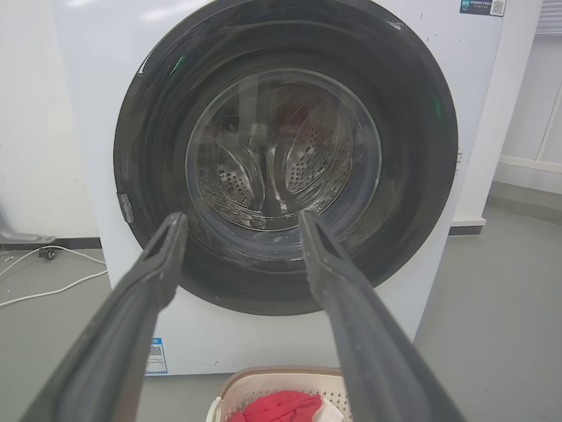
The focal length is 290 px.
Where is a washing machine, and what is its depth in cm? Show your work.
Pixel: (267, 109)
Edge pixels: (89, 187), (460, 187)
Size in the image = 460 - 89 = 371 px
Real size: about 59.6 cm
Depth = focal length * real size / size in the image = 290 * 59.6 / 371 = 46.6 cm
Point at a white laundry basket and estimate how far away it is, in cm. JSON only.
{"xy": [259, 381], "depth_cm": 50.3}
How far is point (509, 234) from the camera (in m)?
1.199
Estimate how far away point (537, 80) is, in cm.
138.2
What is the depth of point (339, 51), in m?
0.360
